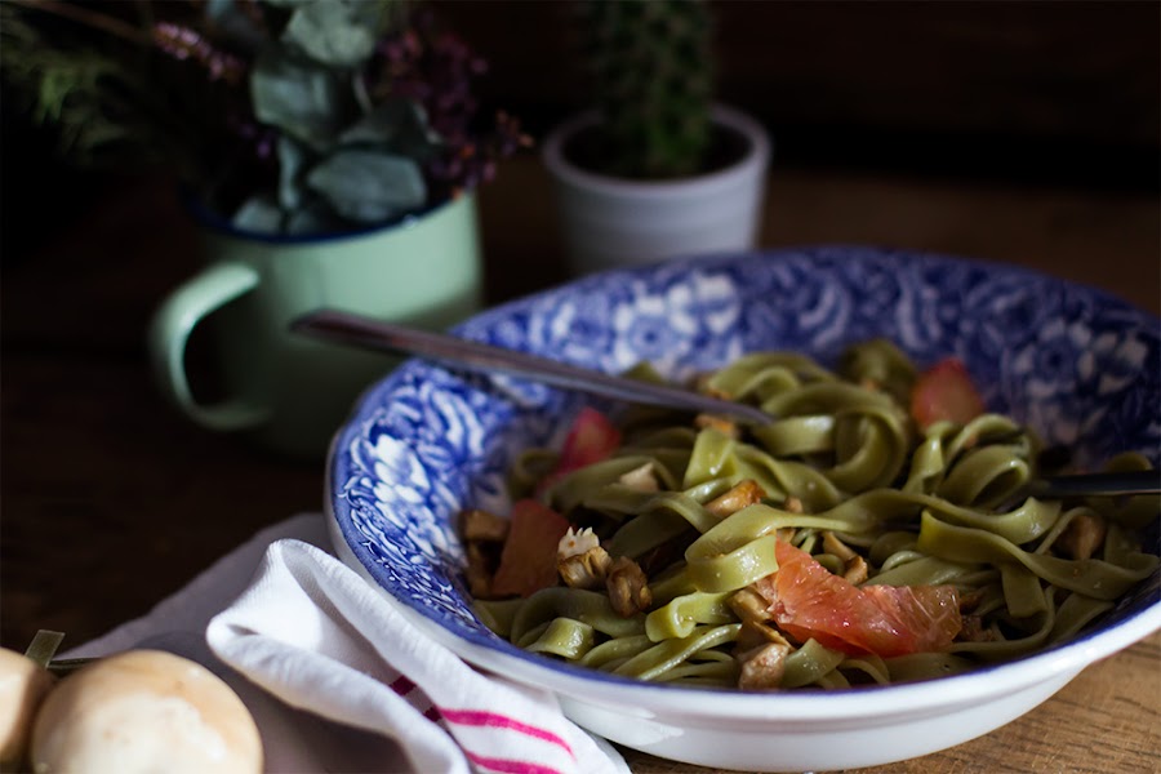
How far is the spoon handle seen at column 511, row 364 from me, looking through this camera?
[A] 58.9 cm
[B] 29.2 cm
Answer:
A
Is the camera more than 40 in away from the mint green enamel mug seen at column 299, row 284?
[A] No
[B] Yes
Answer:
A
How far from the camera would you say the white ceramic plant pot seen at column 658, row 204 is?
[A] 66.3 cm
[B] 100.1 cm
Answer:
A
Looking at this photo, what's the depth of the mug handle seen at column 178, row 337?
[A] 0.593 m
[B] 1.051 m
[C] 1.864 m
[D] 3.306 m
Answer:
A
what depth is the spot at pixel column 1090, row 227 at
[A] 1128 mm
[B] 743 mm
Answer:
B
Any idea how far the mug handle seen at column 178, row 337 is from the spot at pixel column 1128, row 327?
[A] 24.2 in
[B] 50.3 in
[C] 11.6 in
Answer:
C
